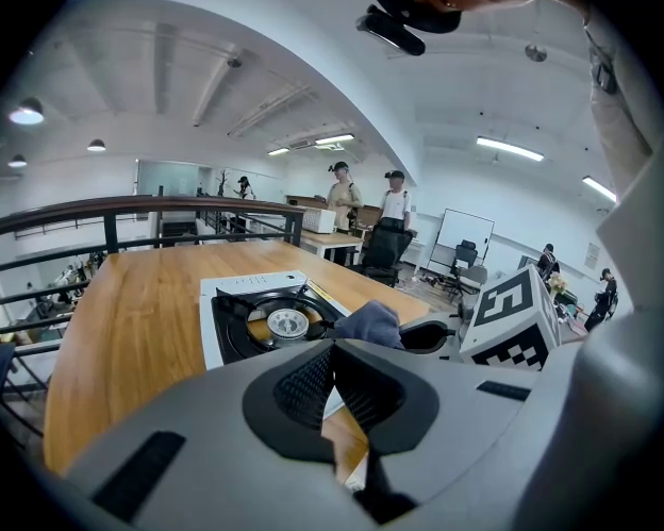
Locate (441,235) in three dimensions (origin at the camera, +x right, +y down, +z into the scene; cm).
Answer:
(261.9, -70.3, 340.5)

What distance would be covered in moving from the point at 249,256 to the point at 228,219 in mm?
2845

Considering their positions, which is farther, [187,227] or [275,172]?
[275,172]

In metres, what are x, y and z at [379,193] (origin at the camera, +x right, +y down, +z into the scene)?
(1.390, -2.113, 4.353)

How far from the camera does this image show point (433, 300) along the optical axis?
2.442 metres

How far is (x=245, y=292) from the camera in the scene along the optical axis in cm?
29.2

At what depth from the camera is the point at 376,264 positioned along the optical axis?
187.9 centimetres

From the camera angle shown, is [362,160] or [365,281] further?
[362,160]

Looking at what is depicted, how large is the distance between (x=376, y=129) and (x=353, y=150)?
3.264m

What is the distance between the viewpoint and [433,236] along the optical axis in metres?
3.619

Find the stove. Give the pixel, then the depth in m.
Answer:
(260, 320), 0.257 m

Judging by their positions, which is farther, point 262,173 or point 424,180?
point 262,173

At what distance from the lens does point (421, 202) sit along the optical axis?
142.34 inches

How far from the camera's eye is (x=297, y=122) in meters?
3.512

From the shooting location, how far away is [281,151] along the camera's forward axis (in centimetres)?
468.5

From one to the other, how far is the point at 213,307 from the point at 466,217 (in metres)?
4.470

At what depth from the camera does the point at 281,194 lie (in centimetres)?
563.6

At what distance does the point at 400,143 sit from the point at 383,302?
282.0cm
